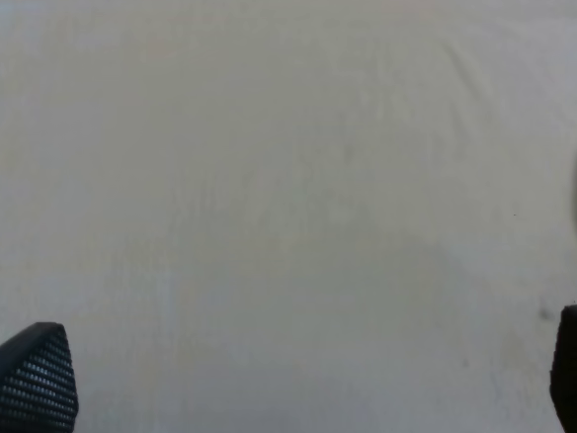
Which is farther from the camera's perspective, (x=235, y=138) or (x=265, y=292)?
(x=235, y=138)

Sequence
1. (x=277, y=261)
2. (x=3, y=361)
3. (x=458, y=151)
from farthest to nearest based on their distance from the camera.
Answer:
(x=458, y=151) > (x=277, y=261) > (x=3, y=361)

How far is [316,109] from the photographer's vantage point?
1.603ft

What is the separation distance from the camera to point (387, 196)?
44.3 centimetres

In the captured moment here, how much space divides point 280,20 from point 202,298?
0.279m

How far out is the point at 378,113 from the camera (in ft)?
1.601

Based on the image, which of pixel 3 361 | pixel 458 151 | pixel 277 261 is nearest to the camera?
pixel 3 361

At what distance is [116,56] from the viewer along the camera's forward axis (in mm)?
517

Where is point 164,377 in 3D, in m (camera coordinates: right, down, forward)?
(-0.075, 0.097, 0.367)

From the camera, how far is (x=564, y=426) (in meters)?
0.117

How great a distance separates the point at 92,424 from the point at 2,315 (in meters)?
0.096

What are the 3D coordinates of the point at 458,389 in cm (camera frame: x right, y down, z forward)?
(10.3, 10.5, 36.6)

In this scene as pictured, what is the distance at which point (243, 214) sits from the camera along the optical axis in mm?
432

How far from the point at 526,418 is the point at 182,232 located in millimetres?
249

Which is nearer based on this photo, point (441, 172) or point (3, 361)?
point (3, 361)

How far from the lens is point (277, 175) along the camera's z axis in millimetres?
452

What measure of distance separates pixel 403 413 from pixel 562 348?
0.259 meters

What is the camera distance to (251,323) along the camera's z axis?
38.7cm

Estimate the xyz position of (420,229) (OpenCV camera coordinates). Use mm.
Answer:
(94, 9, 427)

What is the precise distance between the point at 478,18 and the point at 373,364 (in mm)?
347

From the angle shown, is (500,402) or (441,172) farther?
(441,172)

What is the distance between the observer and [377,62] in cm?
51.9

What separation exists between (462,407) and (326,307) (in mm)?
101
